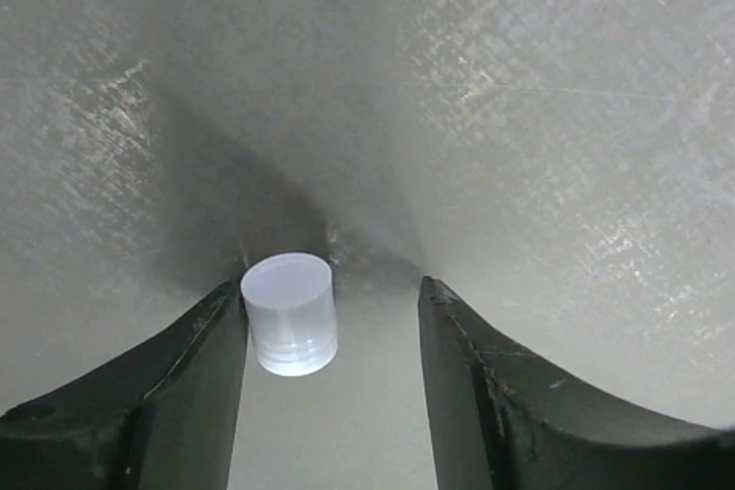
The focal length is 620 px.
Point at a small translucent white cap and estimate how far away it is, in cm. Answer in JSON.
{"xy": [289, 287], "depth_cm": 13.6}
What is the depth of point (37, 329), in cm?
15.1
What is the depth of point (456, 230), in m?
0.146
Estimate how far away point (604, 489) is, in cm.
4.7
